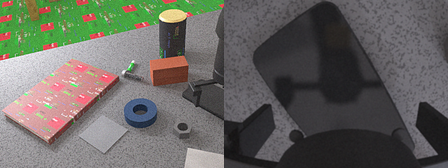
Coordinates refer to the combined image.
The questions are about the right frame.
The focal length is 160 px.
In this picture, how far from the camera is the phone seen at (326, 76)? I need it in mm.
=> 109 millimetres
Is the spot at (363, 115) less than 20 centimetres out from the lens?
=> yes
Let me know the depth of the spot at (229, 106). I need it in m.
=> 0.13 metres
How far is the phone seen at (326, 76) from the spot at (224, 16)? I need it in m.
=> 0.11 metres
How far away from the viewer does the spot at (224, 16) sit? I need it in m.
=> 0.10 metres
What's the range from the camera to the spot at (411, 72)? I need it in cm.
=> 12 centimetres
